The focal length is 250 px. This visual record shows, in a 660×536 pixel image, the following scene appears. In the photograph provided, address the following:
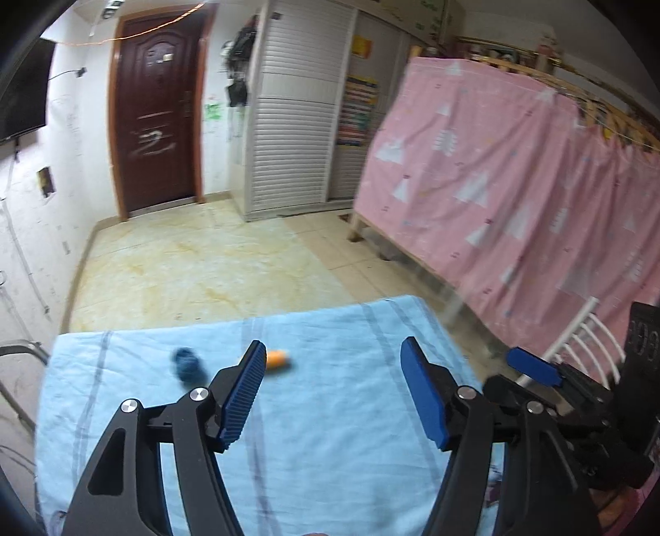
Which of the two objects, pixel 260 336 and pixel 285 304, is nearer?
pixel 260 336

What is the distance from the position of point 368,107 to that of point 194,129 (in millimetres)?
1618

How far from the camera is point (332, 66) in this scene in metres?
1.469

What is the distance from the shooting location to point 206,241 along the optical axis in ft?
5.670

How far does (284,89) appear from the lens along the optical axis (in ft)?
4.736

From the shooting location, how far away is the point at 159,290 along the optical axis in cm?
127.9

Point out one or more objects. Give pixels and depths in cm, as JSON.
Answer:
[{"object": "small orange cylinder", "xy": [277, 358], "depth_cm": 25.9}, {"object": "light blue cloth", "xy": [330, 412], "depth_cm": 23.3}, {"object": "white louvred cabinet", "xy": [297, 136], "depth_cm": 176.3}, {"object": "brown door", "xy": [154, 120], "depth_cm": 150.1}, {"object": "pink curtain", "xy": [515, 206], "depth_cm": 98.6}]

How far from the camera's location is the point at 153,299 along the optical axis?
1.219m

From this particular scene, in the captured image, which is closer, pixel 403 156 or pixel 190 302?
pixel 190 302

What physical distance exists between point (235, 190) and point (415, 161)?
1.563 m

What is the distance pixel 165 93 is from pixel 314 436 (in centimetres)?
260.2

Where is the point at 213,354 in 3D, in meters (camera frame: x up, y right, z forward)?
(-0.084, -0.135, 0.259)

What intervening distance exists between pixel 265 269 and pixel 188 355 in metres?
1.404

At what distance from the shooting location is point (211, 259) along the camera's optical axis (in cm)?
158.5

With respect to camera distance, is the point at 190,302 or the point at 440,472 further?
the point at 190,302

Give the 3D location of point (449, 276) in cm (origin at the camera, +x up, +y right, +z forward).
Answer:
(2.6, 65.9, 131.7)

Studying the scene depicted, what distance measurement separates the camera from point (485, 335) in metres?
1.207

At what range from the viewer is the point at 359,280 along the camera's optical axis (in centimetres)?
165.2
